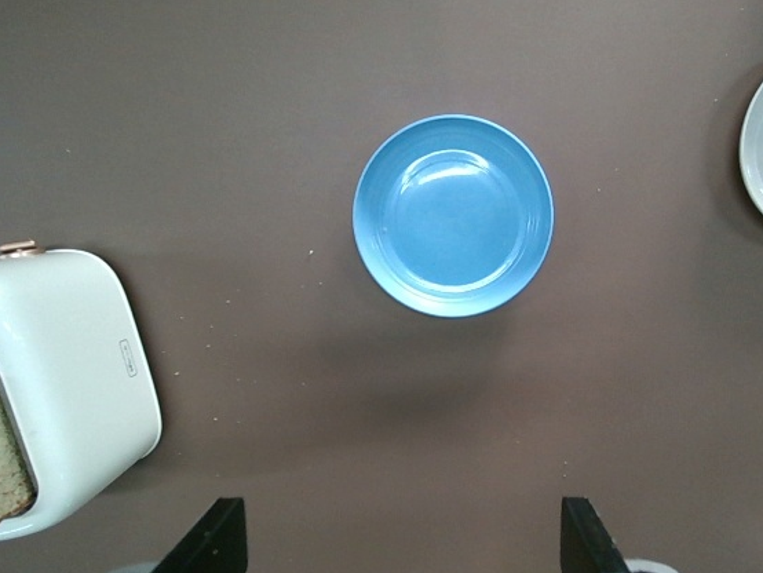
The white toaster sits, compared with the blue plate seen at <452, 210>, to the left in the photo.
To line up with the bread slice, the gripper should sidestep left.
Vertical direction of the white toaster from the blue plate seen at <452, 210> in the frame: down
